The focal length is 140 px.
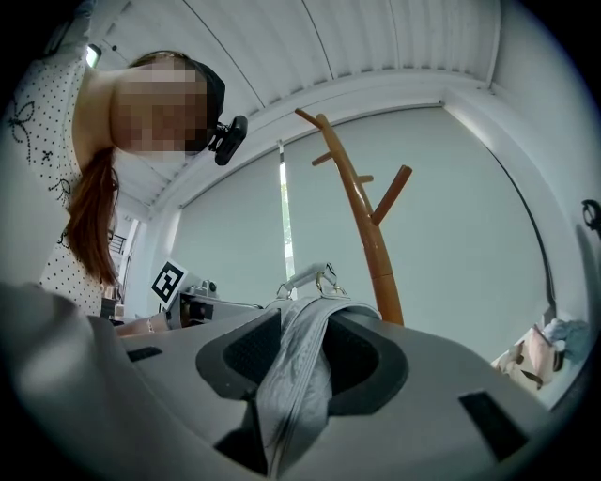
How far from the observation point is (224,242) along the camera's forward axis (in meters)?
1.05

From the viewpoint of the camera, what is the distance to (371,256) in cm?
18.5

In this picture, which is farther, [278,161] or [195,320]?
[278,161]

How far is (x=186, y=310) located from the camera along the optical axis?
156 millimetres

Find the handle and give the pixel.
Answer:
(305, 277)

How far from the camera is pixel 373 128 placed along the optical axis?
90.5 centimetres

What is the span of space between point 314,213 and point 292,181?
338mm

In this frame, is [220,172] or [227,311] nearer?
[227,311]

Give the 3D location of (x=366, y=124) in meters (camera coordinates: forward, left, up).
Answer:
(0.943, -0.552, 0.967)

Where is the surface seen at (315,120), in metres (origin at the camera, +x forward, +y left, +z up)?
(0.330, -0.039, 0.332)

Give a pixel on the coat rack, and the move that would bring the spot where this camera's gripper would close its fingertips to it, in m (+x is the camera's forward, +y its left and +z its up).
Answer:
[362, 217], offset (0.101, -0.101, 0.086)

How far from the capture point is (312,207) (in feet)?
2.79

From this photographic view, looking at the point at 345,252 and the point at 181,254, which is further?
the point at 181,254

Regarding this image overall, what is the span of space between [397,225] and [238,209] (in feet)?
3.73

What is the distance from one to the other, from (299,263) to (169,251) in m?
1.80

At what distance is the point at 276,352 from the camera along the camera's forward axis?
0.293 feet

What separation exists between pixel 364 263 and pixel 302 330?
62.1 centimetres

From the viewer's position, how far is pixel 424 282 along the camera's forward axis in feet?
1.66

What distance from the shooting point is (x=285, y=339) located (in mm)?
95
